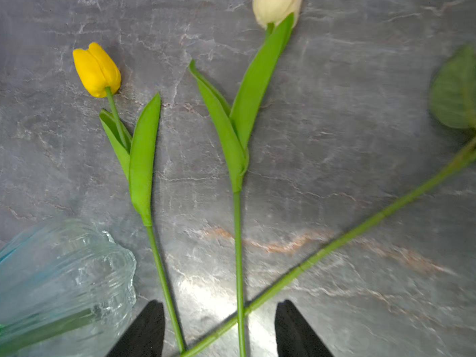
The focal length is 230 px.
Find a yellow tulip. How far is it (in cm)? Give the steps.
Pixel: (97, 69)
Endpoints: (80, 77), (114, 63)
Span in the image = sqrt((114 - 80)^2 + (77 - 63)^2) = 37 px
True span: about 3.2 cm
Distance from the camera = focal length * true span / span in the image = 230 * 3.2 / 37 = 19.9 cm
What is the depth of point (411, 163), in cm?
15.6
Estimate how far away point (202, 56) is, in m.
0.202
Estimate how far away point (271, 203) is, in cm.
18.1
